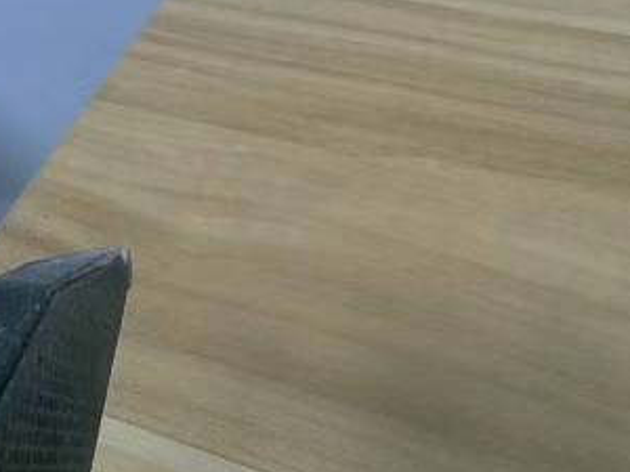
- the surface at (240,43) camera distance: 12.0 inches
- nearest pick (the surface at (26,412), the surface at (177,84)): the surface at (26,412)
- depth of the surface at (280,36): 11.9 inches
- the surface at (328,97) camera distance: 10.8 inches
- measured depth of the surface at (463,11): 11.5 inches
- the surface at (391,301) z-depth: 8.5 inches
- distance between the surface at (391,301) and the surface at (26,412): 6.0 inches
